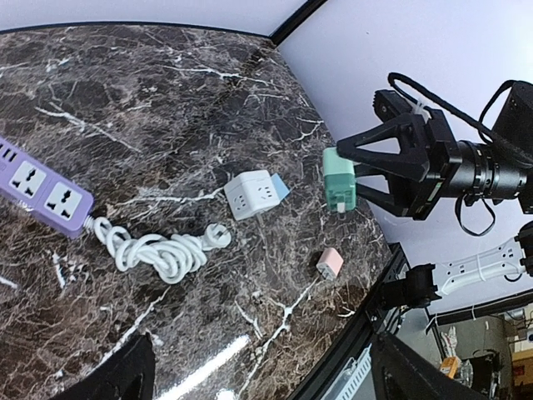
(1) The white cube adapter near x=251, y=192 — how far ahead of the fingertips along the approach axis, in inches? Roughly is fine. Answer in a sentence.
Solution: Ignoring sideways offset, the white cube adapter near x=251, y=192 is ahead of the fingertips along the gripper's pointing direction by 12 in.
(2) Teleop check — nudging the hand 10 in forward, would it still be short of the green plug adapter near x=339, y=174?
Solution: nope
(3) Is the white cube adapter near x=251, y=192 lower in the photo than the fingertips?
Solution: Nope.
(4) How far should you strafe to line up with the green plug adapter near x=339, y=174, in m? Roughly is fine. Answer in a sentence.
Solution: Laterally, the green plug adapter near x=339, y=174 lies away from the gripper tips by 0.06 m right.
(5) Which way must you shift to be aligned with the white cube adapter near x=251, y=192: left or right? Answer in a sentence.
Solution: Compared with the jaws, the white cube adapter near x=251, y=192 is off to the left.
